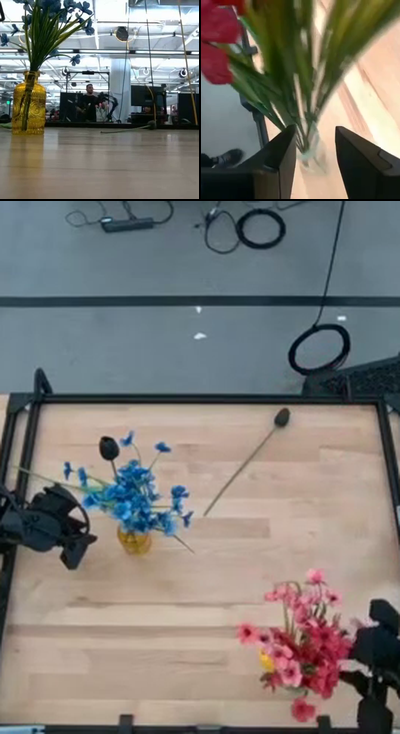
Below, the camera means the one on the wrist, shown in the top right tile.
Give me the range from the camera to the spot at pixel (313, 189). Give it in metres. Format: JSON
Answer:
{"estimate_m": 0.297}
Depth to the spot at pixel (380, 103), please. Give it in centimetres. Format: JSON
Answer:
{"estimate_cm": 33.9}
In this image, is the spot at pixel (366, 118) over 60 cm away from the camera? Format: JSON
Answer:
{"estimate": false}
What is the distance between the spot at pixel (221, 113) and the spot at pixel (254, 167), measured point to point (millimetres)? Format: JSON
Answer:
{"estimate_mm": 1503}
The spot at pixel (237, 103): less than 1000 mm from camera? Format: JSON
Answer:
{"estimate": false}
